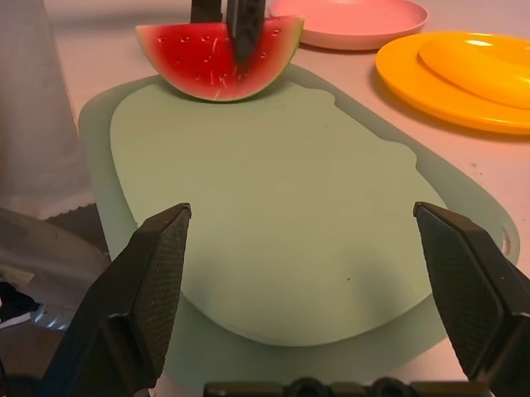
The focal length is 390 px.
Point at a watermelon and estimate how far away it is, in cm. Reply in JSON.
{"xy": [191, 54], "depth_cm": 30.9}
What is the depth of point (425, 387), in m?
0.063
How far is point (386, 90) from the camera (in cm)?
35.0
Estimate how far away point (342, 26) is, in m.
0.465
